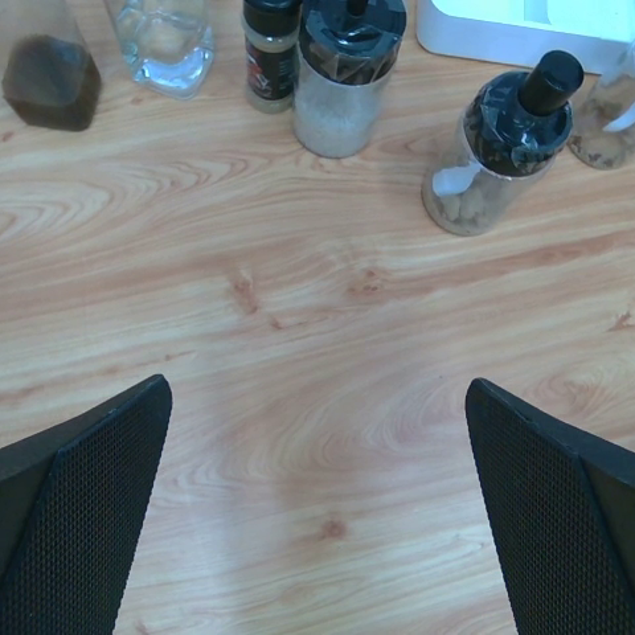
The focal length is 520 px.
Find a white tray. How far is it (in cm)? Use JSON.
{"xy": [507, 32], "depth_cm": 39.1}
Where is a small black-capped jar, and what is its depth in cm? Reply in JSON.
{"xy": [269, 20], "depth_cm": 30.8}
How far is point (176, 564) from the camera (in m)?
0.322
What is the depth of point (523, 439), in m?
0.108
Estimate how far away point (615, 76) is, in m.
0.354
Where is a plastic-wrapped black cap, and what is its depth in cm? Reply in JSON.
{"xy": [352, 39], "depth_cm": 28.9}
